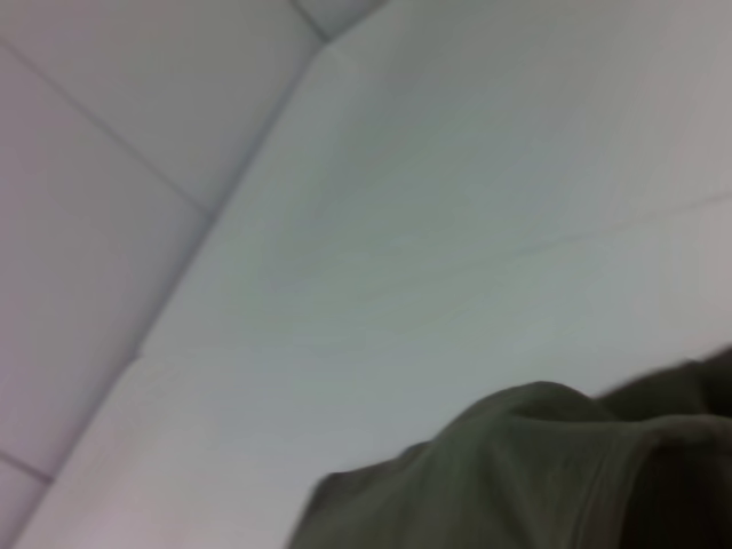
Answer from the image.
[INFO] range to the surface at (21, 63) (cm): 82.1
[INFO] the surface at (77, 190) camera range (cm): 85.4
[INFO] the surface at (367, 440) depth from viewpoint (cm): 41.7
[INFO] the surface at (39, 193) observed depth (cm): 82.2
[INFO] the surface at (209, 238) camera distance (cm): 92.7
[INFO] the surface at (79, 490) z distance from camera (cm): 69.8
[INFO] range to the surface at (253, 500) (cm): 46.4
